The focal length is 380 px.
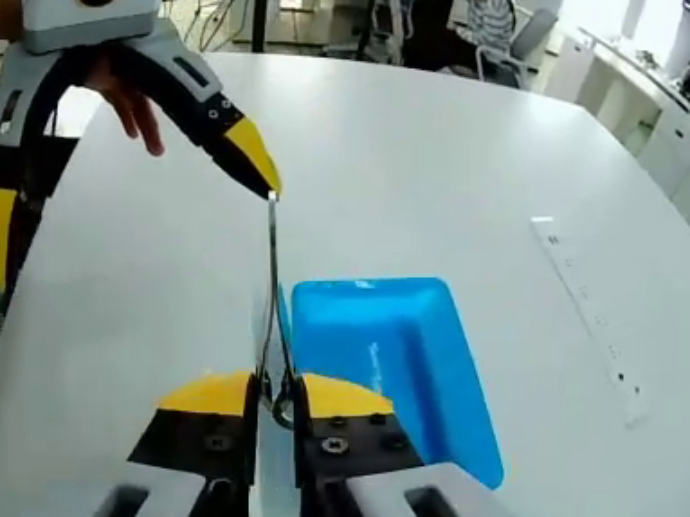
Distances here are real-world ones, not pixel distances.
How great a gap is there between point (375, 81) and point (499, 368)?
53.1 cm

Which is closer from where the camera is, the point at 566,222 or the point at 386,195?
the point at 386,195

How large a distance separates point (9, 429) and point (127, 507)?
0.802 ft

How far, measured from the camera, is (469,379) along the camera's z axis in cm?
24.8

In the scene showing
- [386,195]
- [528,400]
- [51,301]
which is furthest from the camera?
[386,195]

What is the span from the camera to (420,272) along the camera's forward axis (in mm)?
364

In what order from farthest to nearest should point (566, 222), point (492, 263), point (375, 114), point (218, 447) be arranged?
point (375, 114) → point (566, 222) → point (492, 263) → point (218, 447)

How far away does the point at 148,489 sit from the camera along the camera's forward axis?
51 mm

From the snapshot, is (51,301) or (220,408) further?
(51,301)

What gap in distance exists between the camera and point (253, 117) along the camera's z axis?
0.478 meters

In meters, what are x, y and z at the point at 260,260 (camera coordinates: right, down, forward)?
(-0.075, 0.002, 0.332)

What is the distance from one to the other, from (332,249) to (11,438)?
0.320m

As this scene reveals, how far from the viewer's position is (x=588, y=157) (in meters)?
0.659

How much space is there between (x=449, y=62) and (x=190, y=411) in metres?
2.260

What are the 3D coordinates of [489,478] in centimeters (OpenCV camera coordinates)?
(9.7, 14.2, 20.3)

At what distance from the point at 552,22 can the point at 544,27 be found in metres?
0.060

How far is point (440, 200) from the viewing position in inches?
17.55

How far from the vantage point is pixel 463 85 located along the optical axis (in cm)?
73.2

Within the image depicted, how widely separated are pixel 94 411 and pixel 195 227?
7.61 inches

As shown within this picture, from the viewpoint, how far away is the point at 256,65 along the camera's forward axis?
592mm

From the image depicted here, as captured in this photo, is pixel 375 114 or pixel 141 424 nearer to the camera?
pixel 141 424

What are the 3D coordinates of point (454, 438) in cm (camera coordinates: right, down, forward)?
(8.3, 13.2, 24.8)

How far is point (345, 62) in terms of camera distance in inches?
26.49
